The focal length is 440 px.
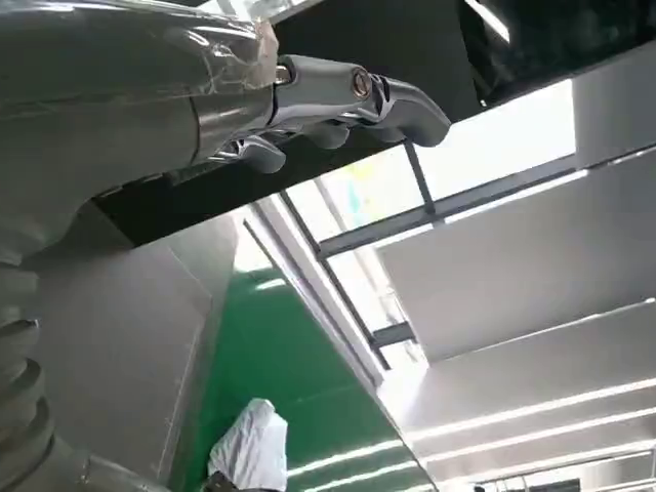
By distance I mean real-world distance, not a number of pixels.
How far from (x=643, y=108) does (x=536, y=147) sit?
54.1 centimetres

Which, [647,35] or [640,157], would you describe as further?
[640,157]

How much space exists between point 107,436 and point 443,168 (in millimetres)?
2535

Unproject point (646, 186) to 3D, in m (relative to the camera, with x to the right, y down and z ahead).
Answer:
(1.837, -0.346, 2.464)

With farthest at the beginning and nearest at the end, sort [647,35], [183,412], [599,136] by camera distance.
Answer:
[599,136] > [183,412] > [647,35]

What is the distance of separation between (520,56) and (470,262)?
2587mm

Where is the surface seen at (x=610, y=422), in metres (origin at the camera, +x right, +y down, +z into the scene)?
(1.925, 1.207, 2.908)

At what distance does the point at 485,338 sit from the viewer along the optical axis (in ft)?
10.535

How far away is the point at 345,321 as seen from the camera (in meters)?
3.371

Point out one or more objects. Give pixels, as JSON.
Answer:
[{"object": "parcel", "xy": [248, 451]}]

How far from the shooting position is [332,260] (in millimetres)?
3190

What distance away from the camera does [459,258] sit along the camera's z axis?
110.58 inches

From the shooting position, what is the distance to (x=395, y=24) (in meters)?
0.353

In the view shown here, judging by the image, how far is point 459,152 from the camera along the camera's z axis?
102.35 inches

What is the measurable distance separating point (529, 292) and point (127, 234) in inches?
115.95

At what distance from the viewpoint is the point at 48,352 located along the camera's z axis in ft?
1.171

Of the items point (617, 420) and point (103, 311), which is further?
point (617, 420)

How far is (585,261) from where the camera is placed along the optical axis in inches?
109.50
